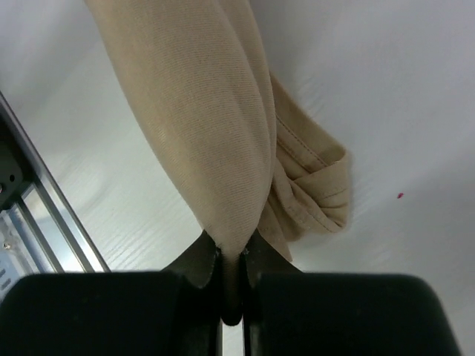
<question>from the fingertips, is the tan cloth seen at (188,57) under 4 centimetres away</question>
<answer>no</answer>
